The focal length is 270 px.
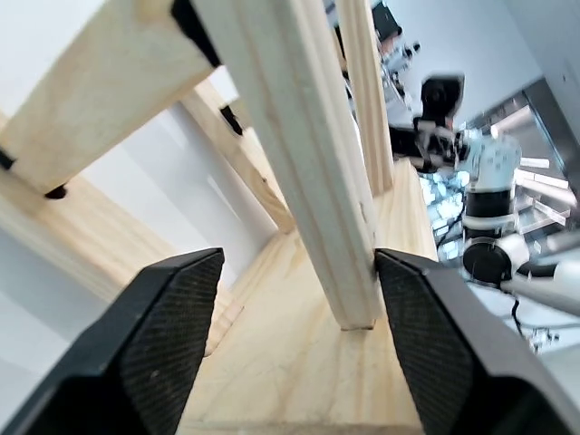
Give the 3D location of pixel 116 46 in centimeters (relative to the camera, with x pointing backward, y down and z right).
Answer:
(-8.4, -5.9, -5.5)

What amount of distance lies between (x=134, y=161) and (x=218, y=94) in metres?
0.116

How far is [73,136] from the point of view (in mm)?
104

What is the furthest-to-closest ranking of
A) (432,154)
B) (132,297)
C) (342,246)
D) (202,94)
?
1. (432,154)
2. (202,94)
3. (342,246)
4. (132,297)

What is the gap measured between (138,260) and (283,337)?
0.283ft

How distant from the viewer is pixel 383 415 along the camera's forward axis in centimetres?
7.8

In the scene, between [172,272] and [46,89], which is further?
[46,89]

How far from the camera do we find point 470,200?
1.314ft

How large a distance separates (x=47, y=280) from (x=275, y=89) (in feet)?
0.453

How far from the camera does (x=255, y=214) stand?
0.905ft

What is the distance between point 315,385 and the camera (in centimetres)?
9.7

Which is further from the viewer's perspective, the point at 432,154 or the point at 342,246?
the point at 432,154

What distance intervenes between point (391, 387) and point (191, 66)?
113mm

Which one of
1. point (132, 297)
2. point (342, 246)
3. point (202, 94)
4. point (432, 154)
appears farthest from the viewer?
point (432, 154)

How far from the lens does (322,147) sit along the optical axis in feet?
0.233

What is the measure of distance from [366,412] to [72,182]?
163 mm

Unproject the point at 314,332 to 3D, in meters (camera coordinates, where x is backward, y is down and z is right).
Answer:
(-0.118, 0.041, 0.008)

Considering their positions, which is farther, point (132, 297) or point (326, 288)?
point (326, 288)

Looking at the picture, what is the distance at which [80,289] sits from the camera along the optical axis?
0.136 metres

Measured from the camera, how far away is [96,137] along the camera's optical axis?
0.104m

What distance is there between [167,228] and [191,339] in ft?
0.435

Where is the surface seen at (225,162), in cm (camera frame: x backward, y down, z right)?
(-26.9, -7.4, -6.9)

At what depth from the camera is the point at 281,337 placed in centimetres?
12.4
